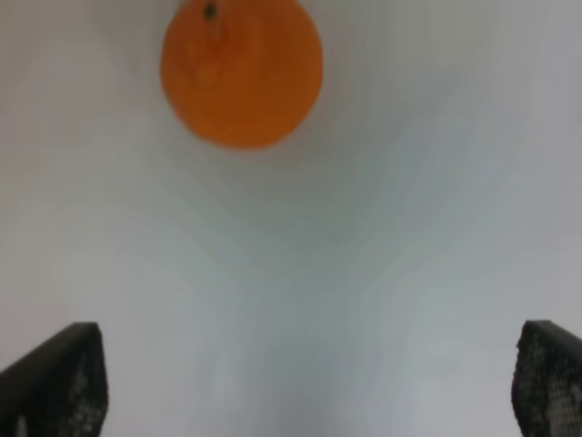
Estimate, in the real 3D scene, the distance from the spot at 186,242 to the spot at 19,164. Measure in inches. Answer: Roughly 4.4 inches.
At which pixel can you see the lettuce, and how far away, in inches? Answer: Not found.
